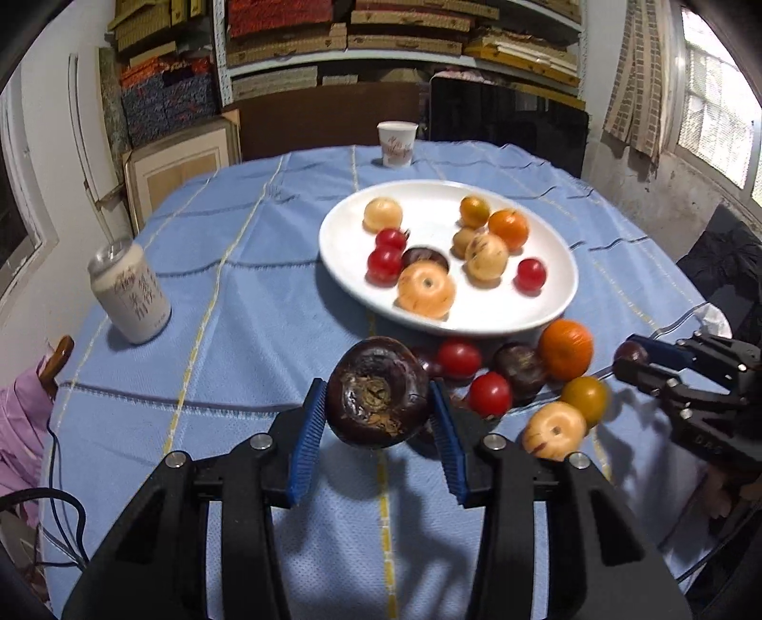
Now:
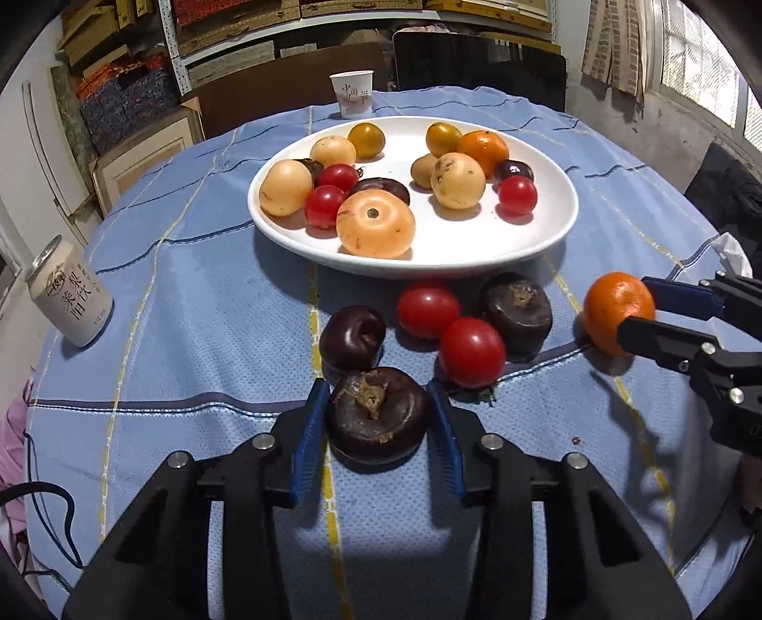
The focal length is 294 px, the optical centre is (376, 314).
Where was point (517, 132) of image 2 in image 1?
[536, 201]
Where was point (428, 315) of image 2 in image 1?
[459, 365]
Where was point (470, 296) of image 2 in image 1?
[489, 355]
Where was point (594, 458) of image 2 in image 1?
hidden
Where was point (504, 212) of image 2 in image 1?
[519, 286]
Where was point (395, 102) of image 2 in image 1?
[430, 155]
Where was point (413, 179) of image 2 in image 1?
[451, 247]
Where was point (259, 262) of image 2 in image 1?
[323, 301]
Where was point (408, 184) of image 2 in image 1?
[447, 252]
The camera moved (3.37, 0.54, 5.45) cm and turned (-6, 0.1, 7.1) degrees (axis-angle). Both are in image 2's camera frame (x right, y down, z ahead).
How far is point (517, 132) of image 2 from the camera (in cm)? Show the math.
In image 1: (536, 201)
Lens distortion: too large to triangulate
Estimated depth: about 33.7 cm
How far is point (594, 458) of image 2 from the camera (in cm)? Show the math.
In image 1: hidden, so can't triangulate
Estimated depth: about 9.5 cm
